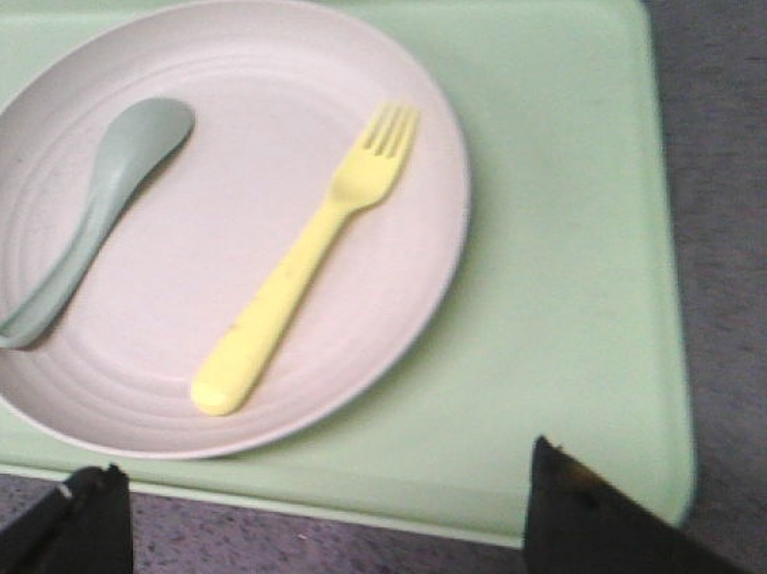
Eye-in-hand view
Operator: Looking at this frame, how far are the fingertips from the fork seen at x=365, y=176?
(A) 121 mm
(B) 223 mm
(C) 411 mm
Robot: B
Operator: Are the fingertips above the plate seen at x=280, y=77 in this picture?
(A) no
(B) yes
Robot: A
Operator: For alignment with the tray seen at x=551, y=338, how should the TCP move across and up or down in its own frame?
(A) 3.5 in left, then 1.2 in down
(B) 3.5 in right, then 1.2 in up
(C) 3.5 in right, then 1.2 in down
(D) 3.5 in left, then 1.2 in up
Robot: C
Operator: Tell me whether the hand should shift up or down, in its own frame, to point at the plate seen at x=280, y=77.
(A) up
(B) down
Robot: A
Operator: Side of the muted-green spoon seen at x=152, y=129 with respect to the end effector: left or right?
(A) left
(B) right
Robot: A
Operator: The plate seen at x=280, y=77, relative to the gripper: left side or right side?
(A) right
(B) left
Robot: B
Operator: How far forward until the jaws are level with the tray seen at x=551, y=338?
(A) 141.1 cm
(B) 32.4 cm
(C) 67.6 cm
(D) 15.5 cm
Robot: D
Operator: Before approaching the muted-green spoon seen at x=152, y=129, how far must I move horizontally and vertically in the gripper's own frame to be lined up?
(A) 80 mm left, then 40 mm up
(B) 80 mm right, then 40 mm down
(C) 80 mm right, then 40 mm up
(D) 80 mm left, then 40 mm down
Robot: A
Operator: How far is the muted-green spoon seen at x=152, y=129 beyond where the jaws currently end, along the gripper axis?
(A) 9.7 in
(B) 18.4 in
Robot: A
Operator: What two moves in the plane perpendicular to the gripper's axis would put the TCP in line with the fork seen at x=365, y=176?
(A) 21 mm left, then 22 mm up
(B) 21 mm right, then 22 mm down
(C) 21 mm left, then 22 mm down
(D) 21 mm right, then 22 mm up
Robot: D
